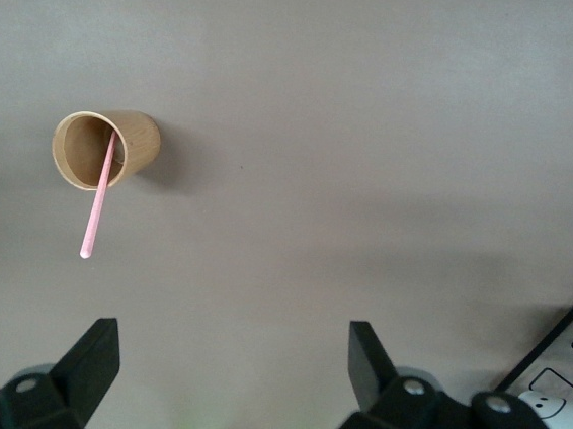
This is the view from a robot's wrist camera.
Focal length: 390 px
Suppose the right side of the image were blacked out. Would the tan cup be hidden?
No.
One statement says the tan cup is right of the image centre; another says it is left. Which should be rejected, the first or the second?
The first.
